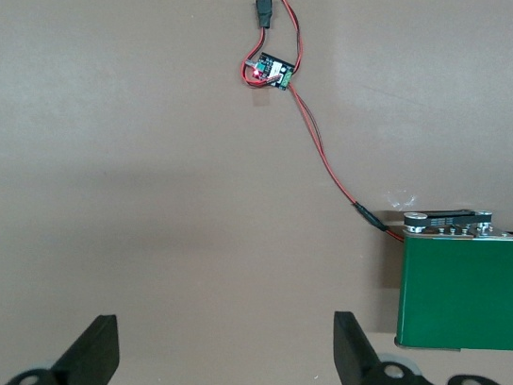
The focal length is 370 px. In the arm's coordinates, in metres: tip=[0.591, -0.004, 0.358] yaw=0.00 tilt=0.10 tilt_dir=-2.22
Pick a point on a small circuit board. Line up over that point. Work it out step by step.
Small circuit board: at (270, 66)
Where the gripper would land: (259, 184)
Gap right in the image ≈ 0.018 m
Gap up in the image ≈ 0.161 m
Image right, in the arm's axes = (cos(yaw), sin(yaw)) = (cos(0.00), sin(0.00)) = (1.000, 0.000)
Image up, in the arm's axes = (-sin(yaw), cos(yaw)) = (0.000, 1.000)
Move = gap right × image right + gap up × image up = 0.018 × (1.000, 0.000) + 0.161 × (0.000, 1.000) = (0.018, 0.161) m
Target = tip + move = (0.591, -0.004) + (0.018, 0.161) = (0.609, 0.157) m
Length of the move = √(0.018² + 0.161²) = 0.162 m
Already lined up (within 0.02 m)? 0.162 ≥ 0.02, so no
